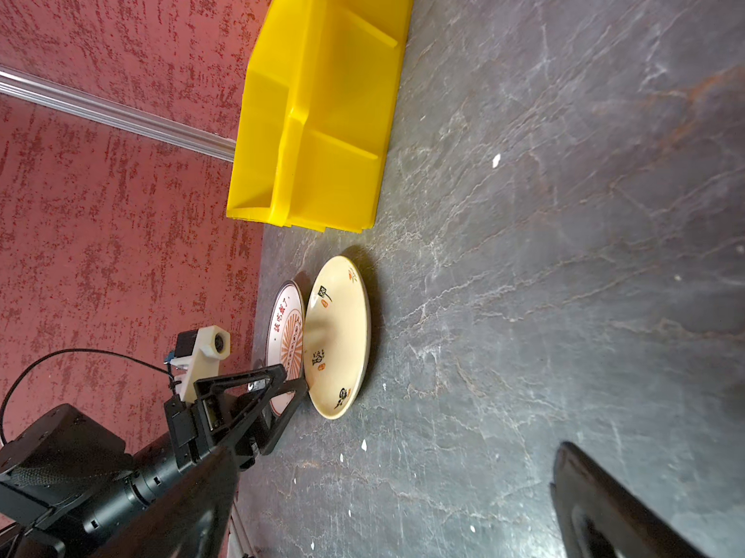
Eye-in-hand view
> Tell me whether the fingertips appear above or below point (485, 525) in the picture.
above
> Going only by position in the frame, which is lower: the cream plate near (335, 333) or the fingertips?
the fingertips
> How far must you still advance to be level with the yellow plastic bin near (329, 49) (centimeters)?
24.8
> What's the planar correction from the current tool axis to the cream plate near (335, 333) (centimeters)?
5.6 left, 12.3 down
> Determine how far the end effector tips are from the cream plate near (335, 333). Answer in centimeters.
27.1
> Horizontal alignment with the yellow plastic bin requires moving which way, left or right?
left
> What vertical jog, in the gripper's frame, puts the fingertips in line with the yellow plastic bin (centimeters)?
12.5 up
